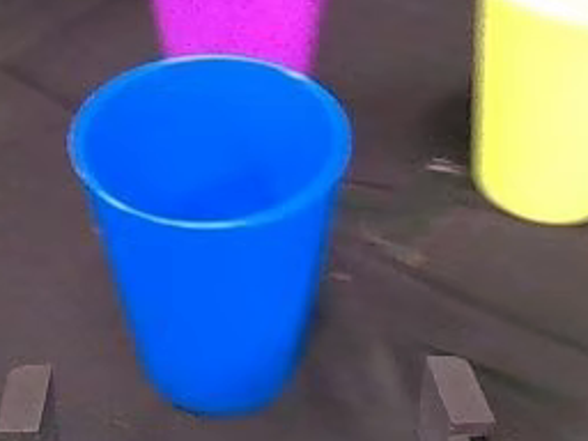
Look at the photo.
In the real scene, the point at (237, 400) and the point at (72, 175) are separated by 0.12 metres, point to point.
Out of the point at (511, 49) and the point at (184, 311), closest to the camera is the point at (184, 311).
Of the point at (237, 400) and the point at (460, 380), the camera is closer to the point at (460, 380).
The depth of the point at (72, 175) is 0.32 metres.
